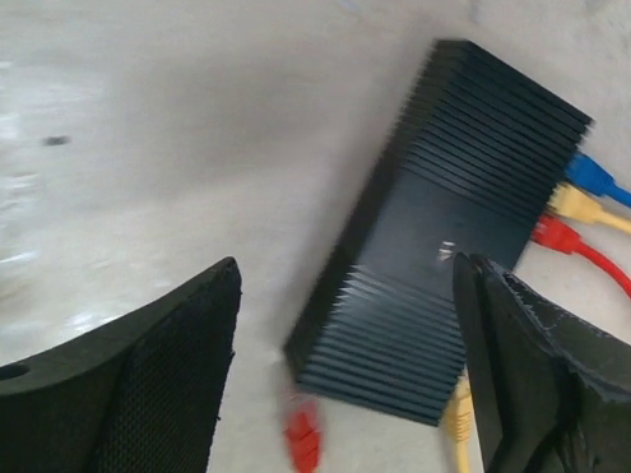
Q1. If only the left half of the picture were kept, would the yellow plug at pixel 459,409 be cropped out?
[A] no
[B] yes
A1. [B]

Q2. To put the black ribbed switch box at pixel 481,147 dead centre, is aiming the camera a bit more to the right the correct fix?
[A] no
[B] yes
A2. [B]

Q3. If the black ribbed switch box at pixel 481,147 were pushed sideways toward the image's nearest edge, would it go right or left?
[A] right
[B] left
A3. [A]

